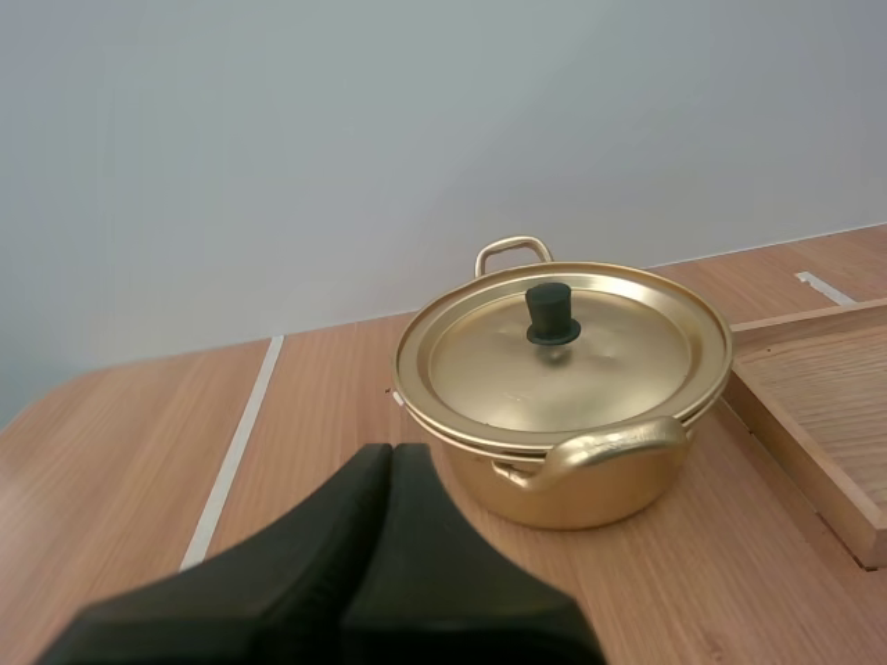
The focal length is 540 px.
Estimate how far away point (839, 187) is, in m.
0.47
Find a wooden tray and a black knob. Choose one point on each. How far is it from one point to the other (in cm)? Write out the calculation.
Wooden tray: pixel (808, 381), depth ~ 31.4 cm
Black knob: pixel (552, 329), depth ~ 27.0 cm
Gap across the image ~ 16.3 cm
Depth gap = 31.4 - 27.0 = 4.4 cm
Straight-line distance = sqrt(gap across the image**2 + depth gap**2) = sqrt(16.3**2 + 4.4**2) = 16.9 cm
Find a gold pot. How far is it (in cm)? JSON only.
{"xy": [564, 380], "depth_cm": 24.9}
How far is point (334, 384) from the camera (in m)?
0.41
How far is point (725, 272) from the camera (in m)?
0.46
